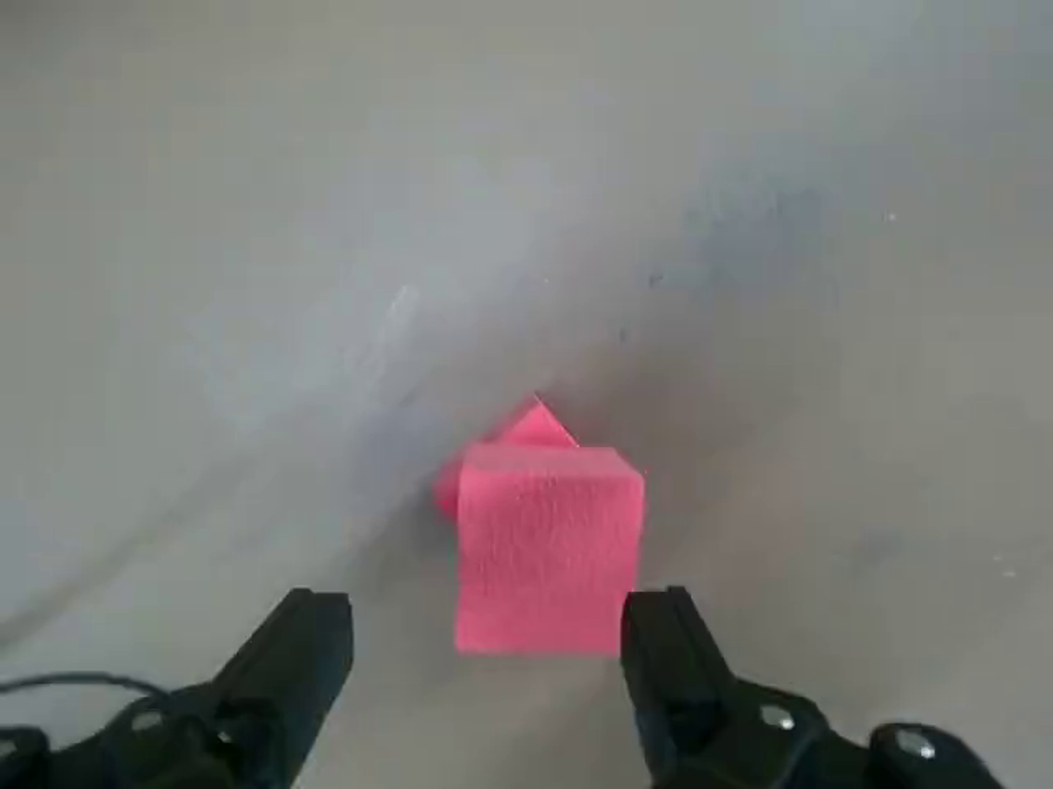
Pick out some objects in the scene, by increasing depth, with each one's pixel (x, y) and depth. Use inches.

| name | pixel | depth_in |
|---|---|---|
| pink foam cube | [550, 536] | 8.1 |
| pink foam cube | [532, 424] | 10.7 |

